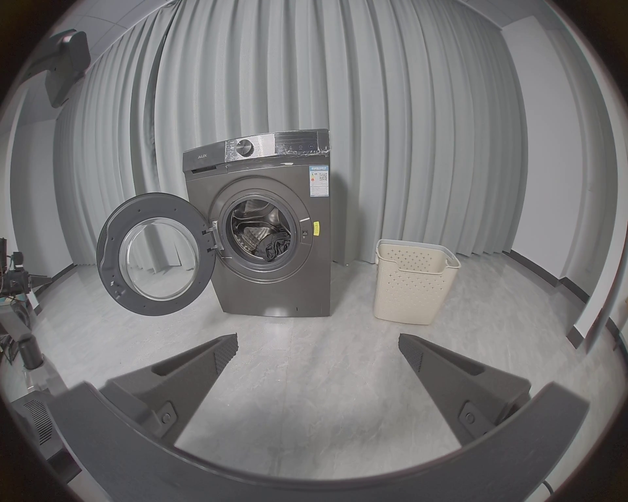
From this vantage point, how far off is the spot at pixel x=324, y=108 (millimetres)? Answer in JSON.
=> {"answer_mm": 903}
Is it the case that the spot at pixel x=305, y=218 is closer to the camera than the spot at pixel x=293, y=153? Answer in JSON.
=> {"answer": false}
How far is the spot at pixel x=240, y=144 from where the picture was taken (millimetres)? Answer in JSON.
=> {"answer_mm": 512}
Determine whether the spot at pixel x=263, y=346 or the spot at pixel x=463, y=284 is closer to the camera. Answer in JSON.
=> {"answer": "spot at pixel x=263, y=346"}
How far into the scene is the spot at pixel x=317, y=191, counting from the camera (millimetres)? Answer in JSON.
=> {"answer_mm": 590}
